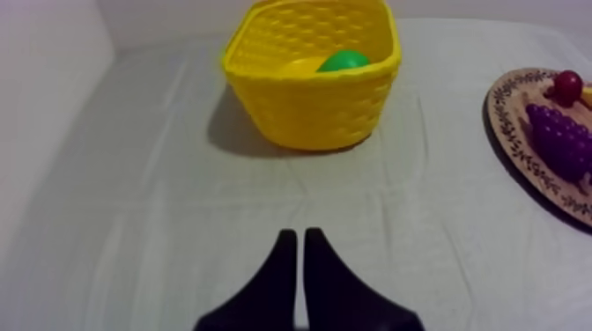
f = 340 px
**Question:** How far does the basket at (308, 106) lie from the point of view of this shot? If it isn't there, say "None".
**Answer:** 32.8 cm

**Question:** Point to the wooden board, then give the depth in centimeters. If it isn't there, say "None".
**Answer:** None

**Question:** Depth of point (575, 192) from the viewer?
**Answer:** 29.3 cm

